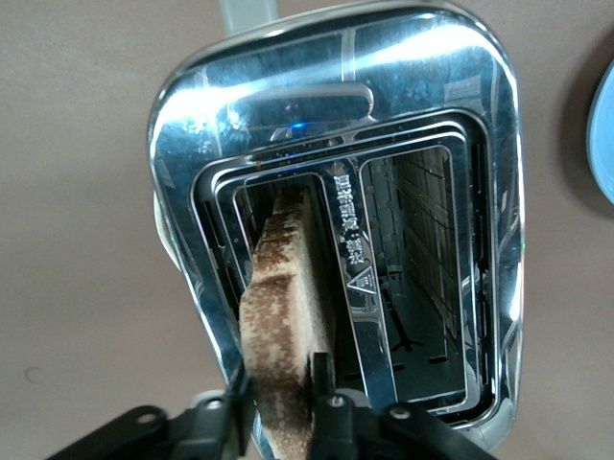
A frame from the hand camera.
(1) Estimate the camera's range to the toast located at (278, 307). [inches]
Solution: Roughly 5.3 inches
(2) Looking at this photo, what's the depth of the spot at pixel (54, 187), in inches?
Solution: Roughly 12.7 inches
(3) how much further is the spot at pixel (599, 239) than the spot at pixel (73, 117) from the cam
[inches]
Solution: Roughly 2.4 inches
(4) the spot at pixel (97, 61) further than 20 inches from cam
Solution: Nope
(5) If you measured straight from the spot at pixel (73, 117) to the toast located at (278, 307) with a ruler, what would you get, in inches?
Solution: Roughly 11.0 inches
(6) Ranking the spot at pixel (286, 41) and the spot at pixel (535, 244) by distance from the camera, which comes out farther?
Solution: The spot at pixel (535, 244)
